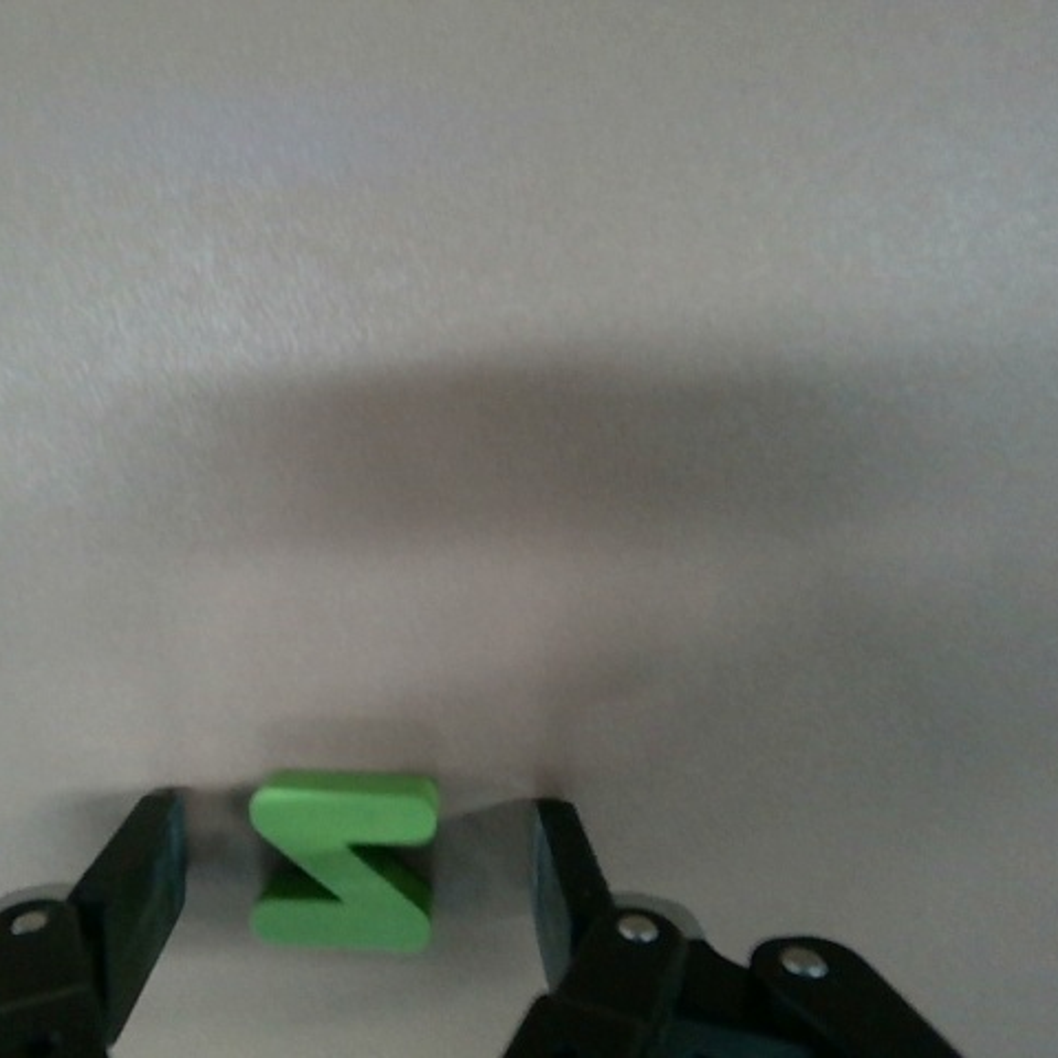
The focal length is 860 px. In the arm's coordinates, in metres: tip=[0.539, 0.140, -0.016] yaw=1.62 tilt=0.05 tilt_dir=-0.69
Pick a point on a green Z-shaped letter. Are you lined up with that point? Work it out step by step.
Green Z-shaped letter: at (344, 860)
Going straight down, the gripper lands at: (356, 861)
Error right in the image ≈ 0.001 m
Error up in the image ≈ 0.011 m
Image right, in the arm's axes = (cos(yaw), sin(yaw)) = (cos(1.62), sin(1.62)) = (-0.049, 0.999)
Image up, in the arm's axes = (-sin(yaw), cos(yaw)) = (-0.999, -0.049)
Move = error right × image right + error up × image up = 0.001 × (-0.049, 0.999) + 0.011 × (-0.999, -0.049) = (-0.011, 0.000) m
New position = tip + move = (0.539, 0.140) + (-0.011, 0.000) = (0.528, 0.140) m
Length of the move = √((-0.011)² + 0.000²) = 0.011 m
Lined up (within 0.02 m)? 0.011 < 0.02, so yes
